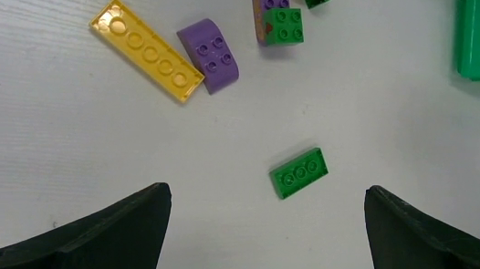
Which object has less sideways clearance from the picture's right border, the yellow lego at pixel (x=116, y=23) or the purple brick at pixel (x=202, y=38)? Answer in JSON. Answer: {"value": "the purple brick"}
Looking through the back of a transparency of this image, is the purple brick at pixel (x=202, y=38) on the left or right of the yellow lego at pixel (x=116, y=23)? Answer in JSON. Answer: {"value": "left"}
